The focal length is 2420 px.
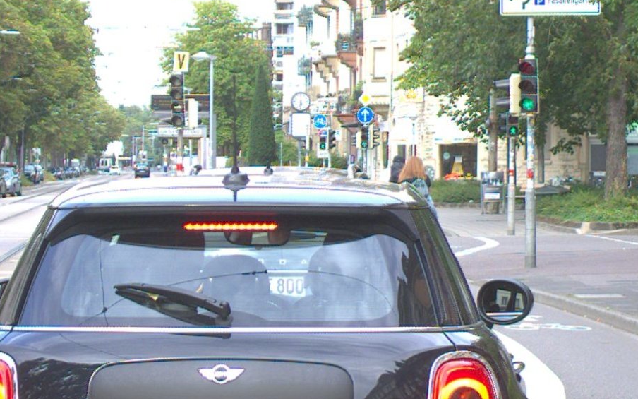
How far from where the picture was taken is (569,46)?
197 feet

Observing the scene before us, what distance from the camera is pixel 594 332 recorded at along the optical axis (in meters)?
21.9

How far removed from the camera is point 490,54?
67.0 meters

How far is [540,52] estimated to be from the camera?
61.6 meters

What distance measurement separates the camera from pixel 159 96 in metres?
63.9

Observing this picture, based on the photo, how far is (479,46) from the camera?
222 ft

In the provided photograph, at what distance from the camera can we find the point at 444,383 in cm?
622

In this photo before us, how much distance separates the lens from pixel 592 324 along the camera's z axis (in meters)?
22.8

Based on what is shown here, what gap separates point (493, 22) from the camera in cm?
5848
